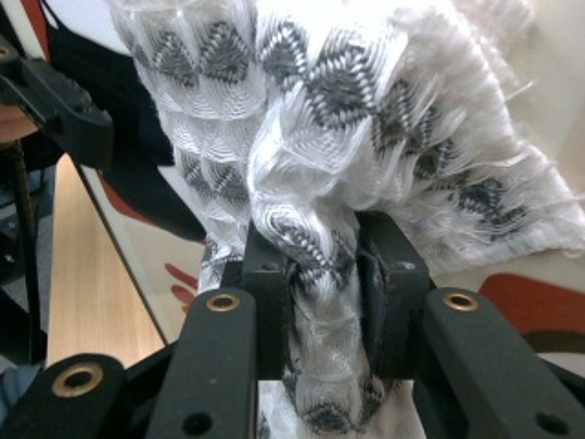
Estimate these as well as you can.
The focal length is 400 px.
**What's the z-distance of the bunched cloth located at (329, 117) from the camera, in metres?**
0.067 m.

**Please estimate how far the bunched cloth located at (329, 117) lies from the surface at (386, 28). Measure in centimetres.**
1.6 cm.

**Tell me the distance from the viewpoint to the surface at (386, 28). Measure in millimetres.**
61 mm.

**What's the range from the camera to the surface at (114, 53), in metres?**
0.117 m.

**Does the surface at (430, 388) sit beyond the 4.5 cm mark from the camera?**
Yep.

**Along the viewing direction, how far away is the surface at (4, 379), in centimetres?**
35.8 cm.

